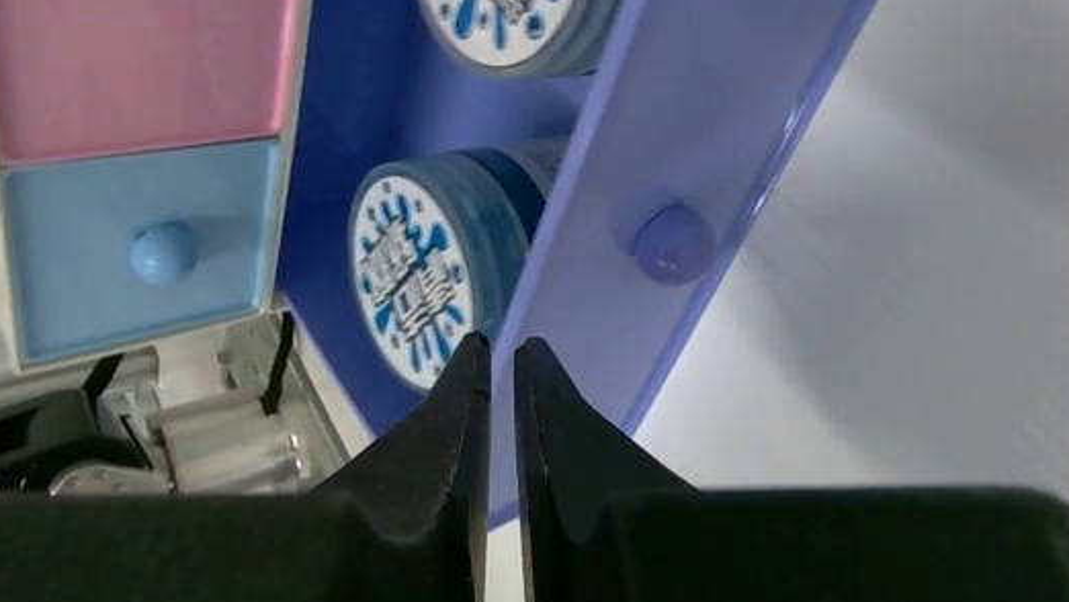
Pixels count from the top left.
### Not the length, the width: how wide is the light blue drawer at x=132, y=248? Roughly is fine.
0.08 metres.

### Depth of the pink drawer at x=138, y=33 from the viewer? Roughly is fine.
0.20 metres.

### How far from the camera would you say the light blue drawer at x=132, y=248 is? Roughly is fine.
0.24 metres.

